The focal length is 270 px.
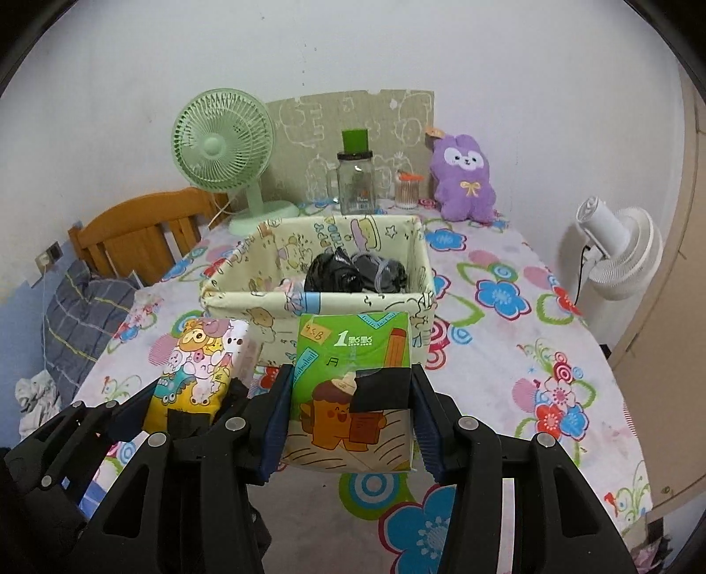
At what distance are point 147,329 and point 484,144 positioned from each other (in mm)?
802

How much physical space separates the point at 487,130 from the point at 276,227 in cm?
57.0

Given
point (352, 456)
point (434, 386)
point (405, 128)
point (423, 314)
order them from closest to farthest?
point (352, 456) < point (423, 314) < point (434, 386) < point (405, 128)

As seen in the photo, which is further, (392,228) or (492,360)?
(392,228)

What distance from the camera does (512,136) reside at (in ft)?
1.644

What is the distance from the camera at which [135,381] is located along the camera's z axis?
0.254m

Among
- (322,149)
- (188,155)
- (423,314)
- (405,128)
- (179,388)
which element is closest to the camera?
(179,388)

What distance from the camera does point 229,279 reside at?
0.250 meters

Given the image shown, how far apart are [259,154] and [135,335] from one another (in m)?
0.380

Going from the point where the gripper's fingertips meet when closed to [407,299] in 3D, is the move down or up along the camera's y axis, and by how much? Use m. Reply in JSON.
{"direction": "up", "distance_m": 0.039}

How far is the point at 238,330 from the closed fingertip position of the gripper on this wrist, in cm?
6.4

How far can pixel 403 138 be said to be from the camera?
0.559 m

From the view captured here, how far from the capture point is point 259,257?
0.309 metres

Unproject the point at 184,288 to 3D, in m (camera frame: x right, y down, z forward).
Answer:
(-0.287, -0.024, 0.406)

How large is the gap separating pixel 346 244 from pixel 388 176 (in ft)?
1.301

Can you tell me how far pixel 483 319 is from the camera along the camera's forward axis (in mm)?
298

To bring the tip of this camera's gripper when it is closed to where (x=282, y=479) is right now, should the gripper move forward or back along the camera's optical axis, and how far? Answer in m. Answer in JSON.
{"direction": "forward", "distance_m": 0.049}

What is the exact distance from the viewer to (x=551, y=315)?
28.7cm

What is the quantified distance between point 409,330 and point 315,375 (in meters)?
0.046

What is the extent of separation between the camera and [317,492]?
169 mm

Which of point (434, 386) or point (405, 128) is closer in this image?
point (434, 386)

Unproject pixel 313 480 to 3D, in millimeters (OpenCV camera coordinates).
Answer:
(-29, 138, 178)

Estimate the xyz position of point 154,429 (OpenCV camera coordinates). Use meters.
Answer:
(-0.099, 0.064, 0.099)

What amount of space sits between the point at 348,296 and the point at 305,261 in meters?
0.172

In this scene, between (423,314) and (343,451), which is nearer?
(343,451)

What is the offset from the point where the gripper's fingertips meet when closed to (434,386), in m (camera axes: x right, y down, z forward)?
(0.077, 0.042, 0.108)

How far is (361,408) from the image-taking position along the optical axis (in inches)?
3.84
